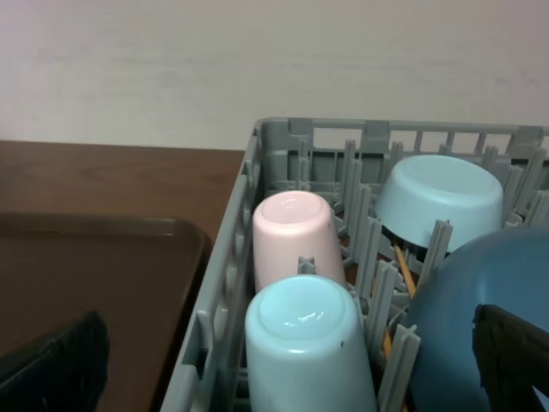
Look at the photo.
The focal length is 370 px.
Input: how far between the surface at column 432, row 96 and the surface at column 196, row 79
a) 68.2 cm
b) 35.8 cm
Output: b
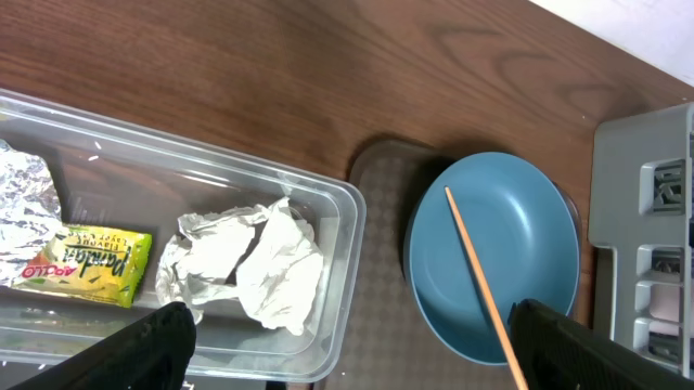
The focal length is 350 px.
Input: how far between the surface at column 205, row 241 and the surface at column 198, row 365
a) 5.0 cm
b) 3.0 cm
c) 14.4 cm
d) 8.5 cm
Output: d
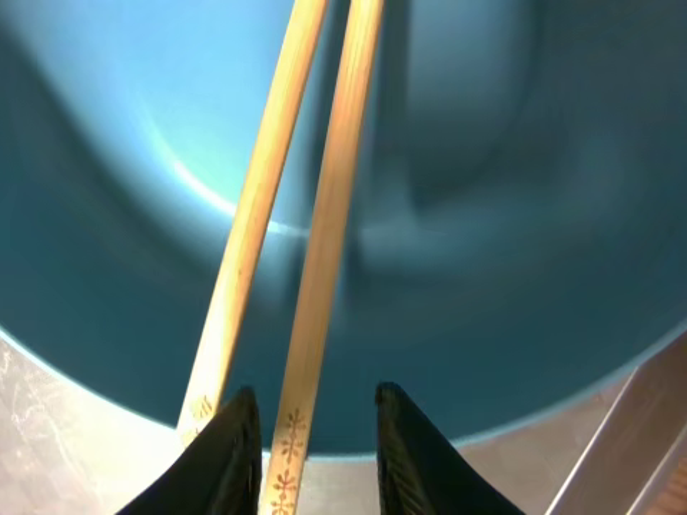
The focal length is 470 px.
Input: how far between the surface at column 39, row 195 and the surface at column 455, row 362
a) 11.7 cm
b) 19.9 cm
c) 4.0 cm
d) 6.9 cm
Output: a
